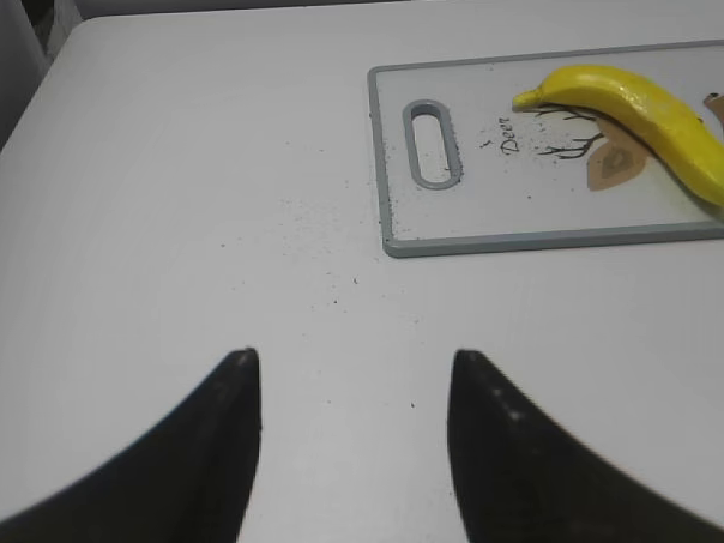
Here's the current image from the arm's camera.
To be level with the banana, the gripper must still advance 355 millimetres.
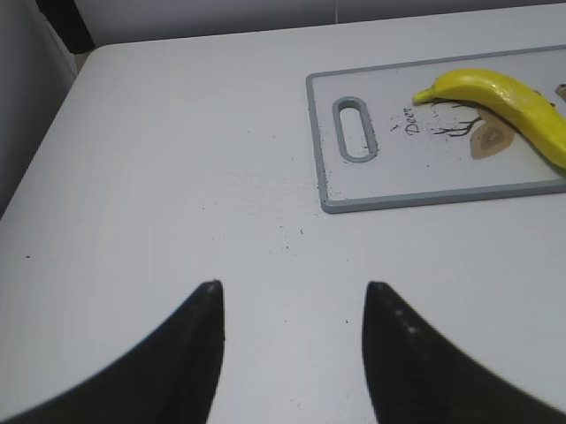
To be level with the banana, the gripper must still advance 377 millimetres.
